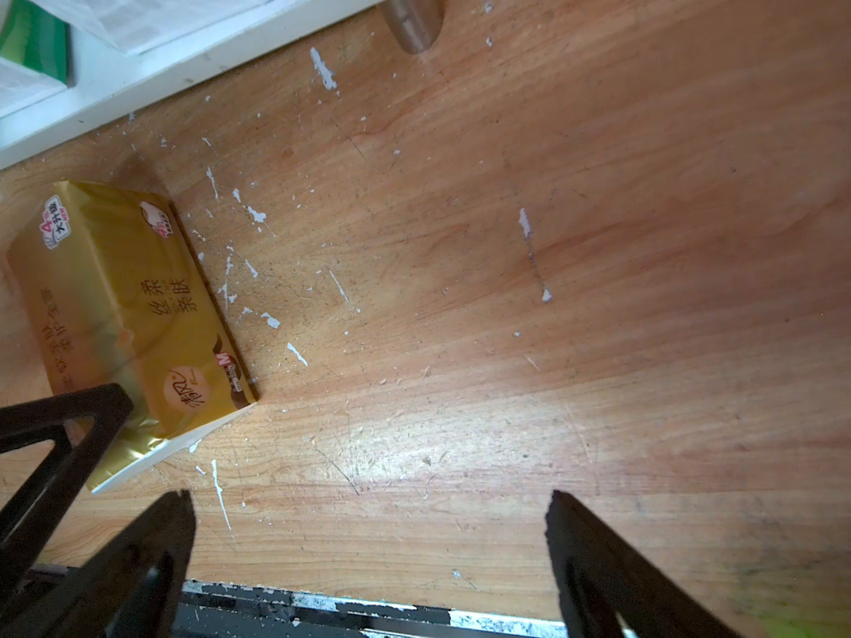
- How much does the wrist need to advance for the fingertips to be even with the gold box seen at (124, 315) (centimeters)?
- Approximately 11.4 centimeters.
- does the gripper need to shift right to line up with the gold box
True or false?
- false
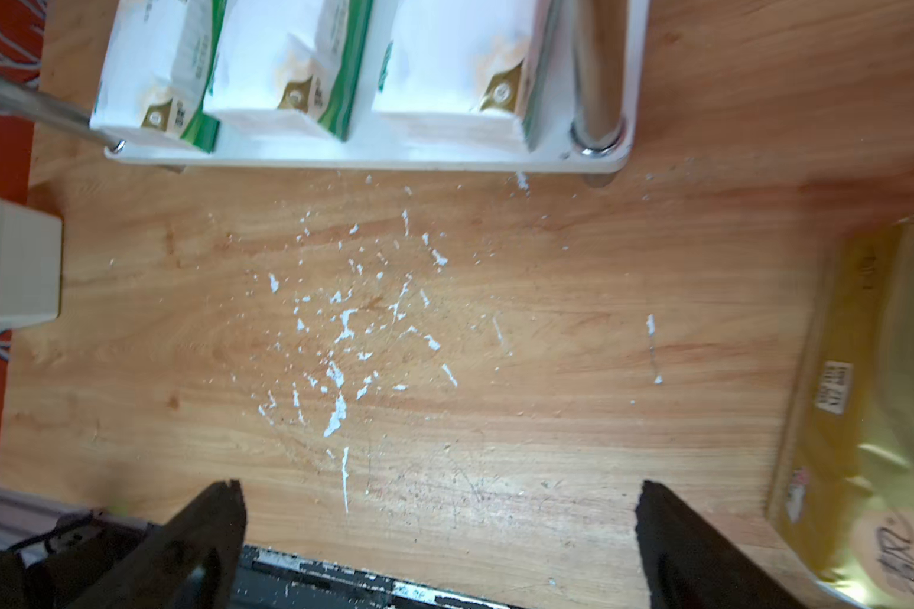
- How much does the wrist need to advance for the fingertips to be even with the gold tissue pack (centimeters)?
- Approximately 4.6 centimeters.
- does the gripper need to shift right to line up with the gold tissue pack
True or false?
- true
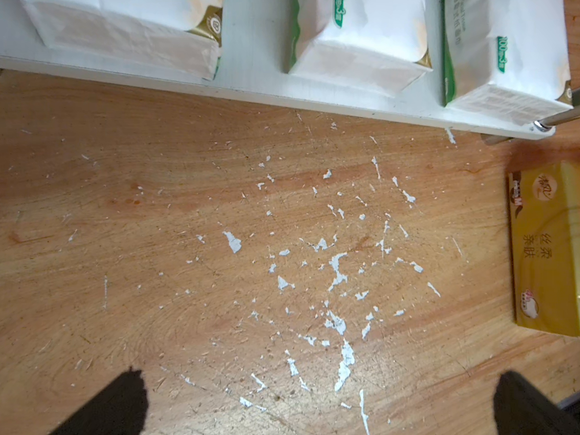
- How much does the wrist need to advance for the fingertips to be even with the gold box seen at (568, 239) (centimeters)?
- Approximately 21.6 centimeters.
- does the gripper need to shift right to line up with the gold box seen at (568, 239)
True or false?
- true
